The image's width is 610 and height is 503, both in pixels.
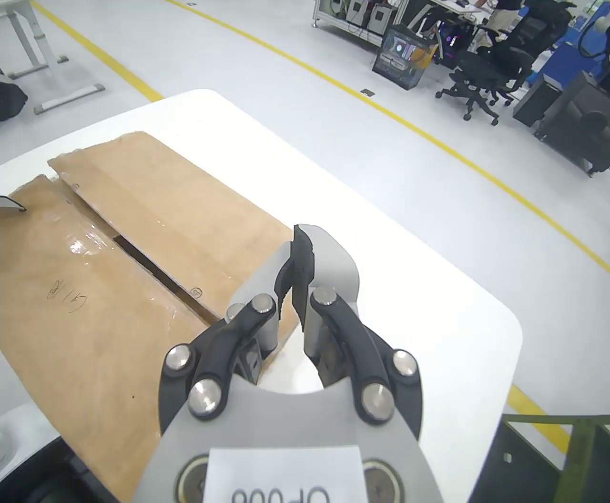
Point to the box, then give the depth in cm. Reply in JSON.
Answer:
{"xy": [119, 248], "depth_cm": 21.3}

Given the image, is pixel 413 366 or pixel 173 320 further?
pixel 173 320

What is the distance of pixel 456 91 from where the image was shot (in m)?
2.280

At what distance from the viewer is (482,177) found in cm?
171.8

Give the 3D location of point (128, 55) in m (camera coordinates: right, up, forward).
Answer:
(-1.423, 1.669, 1.881)

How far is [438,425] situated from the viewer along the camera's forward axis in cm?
31.0

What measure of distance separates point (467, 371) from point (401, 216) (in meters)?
1.141

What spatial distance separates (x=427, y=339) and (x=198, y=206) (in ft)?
1.333

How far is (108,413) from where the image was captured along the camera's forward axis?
0.151 metres

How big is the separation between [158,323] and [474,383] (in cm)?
46.5

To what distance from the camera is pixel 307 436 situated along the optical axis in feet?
0.169

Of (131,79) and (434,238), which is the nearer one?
(434,238)

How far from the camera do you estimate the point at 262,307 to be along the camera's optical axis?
0.270 feet

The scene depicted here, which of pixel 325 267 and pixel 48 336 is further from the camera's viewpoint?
pixel 48 336

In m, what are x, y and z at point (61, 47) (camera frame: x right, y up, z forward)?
(-2.117, 1.833, 1.864)

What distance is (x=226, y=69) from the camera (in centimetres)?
194.8

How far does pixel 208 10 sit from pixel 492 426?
13.968 ft

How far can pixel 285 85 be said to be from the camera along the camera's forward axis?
1944 mm
